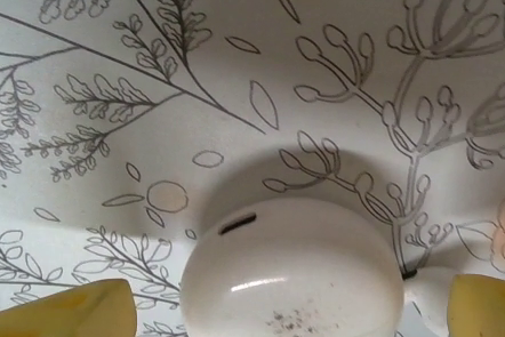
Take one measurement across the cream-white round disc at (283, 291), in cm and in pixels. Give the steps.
True size: about 4.7 cm
Endpoints: (181, 291), (403, 291)
Size in the image = 403 - 181 = 222 px
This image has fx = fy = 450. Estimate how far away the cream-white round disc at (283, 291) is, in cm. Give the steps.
Depth = focal length * true size / size in the image = 450 * 4.7 / 222 = 9.5 cm
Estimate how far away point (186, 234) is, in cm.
10.4
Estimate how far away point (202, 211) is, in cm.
10.1
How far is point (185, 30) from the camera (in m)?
0.081
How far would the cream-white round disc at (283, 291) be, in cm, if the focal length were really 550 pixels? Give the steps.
Depth = focal length * true size / size in the image = 550 * 4.7 / 222 = 11.6 cm
